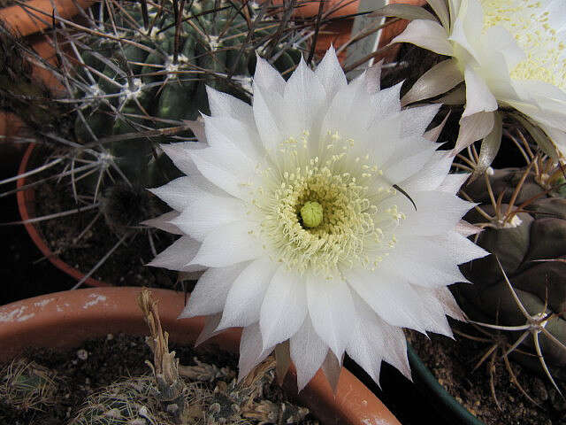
how wide the white flower petal seen at (376, 342) is?
Answer:
I'd put it at 1.5 cm.
Is it the flower center seen at (325, 210) or the white flower petal seen at (376, 342) that's farther from the camera?
Answer:
My answer is the flower center.
Measure the width of the flower center seen at (325, 210) from the image.
Answer:
Somewhere near 4.3 cm.
